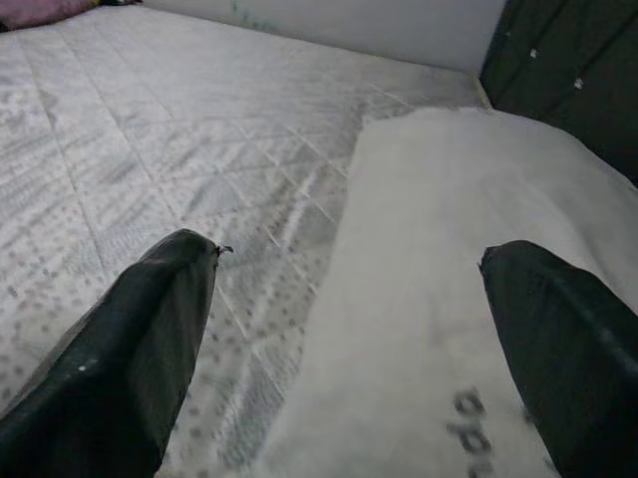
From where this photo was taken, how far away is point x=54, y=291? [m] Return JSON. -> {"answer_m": 0.408}
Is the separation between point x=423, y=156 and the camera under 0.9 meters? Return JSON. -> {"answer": true}
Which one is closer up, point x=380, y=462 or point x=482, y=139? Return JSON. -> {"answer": "point x=380, y=462"}
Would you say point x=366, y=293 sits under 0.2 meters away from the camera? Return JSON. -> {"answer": false}
